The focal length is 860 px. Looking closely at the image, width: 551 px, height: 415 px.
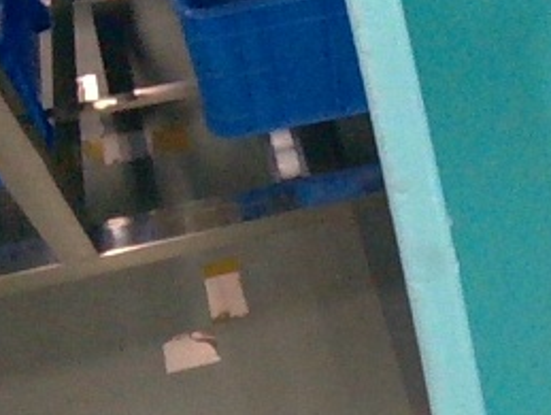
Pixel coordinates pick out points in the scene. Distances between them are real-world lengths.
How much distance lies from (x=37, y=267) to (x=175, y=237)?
0.132m

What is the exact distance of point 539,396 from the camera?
6.08 inches

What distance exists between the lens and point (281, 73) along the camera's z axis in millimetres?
885

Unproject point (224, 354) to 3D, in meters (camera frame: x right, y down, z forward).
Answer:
(-0.060, 0.176, 1.038)

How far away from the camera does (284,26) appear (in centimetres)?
84.9

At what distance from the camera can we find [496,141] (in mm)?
170

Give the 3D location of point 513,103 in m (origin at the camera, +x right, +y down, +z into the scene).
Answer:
(0.048, -0.021, 0.173)

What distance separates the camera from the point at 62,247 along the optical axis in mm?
846

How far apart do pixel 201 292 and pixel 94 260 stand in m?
0.245

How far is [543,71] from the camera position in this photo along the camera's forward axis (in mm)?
175

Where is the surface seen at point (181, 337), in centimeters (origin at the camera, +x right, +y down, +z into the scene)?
(-11.1, 15.8, 106.0)

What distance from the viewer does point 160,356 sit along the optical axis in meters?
1.048

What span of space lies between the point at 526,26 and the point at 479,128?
0.026m

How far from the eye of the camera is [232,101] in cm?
89.7

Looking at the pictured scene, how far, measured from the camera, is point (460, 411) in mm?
76
